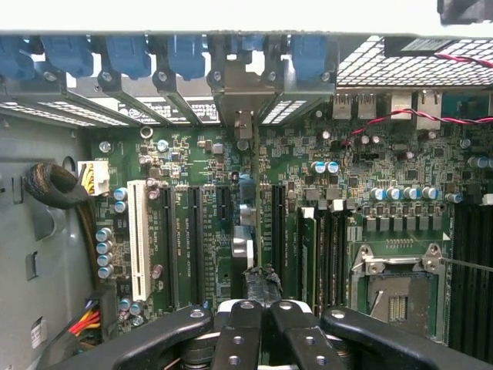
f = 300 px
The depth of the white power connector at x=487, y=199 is 8.6 inches.
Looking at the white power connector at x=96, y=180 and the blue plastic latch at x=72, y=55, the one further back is the white power connector.
